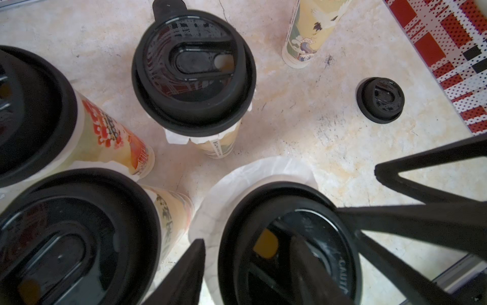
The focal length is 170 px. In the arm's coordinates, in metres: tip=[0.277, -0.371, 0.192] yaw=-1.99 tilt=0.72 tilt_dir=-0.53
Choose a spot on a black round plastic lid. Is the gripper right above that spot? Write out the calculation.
Black round plastic lid: at (232, 264)
Going straight down, the gripper lands at: (246, 247)
Offset right in the picture ≈ -0.007 m
Offset up in the picture ≈ -0.005 m
Picture right, in the arm's axes = (cos(yaw), sin(yaw)) = (cos(-1.99), sin(-1.99)) = (-0.407, -0.913)
Picture up, in the arm's axes = (-sin(yaw), cos(yaw)) = (0.913, -0.407)
Move = offset right × picture right + offset up × picture up = -0.007 × (-0.407, -0.913) + (-0.005) × (0.913, -0.407) = (-0.002, 0.008) m
New position = tip + move = (0.277, -0.371) + (-0.002, 0.008) = (0.275, -0.363) m
Length of the move = √((-0.002)² + 0.008²) = 0.008 m
Lined up (within 0.02 m)? 0.008 < 0.02, so yes
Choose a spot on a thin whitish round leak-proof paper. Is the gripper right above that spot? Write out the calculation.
Thin whitish round leak-proof paper: at (263, 169)
Going straight down, the gripper lands at: (246, 247)
Offset right in the picture ≈ 0.011 m
Offset up in the picture ≈ 0.041 m
Picture right, in the arm's axes = (cos(yaw), sin(yaw)) = (cos(-1.99), sin(-1.99)) = (-0.407, -0.913)
Picture up, in the arm's axes = (-sin(yaw), cos(yaw)) = (0.913, -0.407)
Move = offset right × picture right + offset up × picture up = 0.011 × (-0.407, -0.913) + 0.041 × (0.913, -0.407) = (0.033, -0.027) m
New position = tip + move = (0.277, -0.371) + (0.033, -0.027) = (0.310, -0.398) m
Length of the move = √(0.033² + (-0.027)²) = 0.043 m
Lined up (within 0.02 m)? 0.043 ≥ 0.02, so no
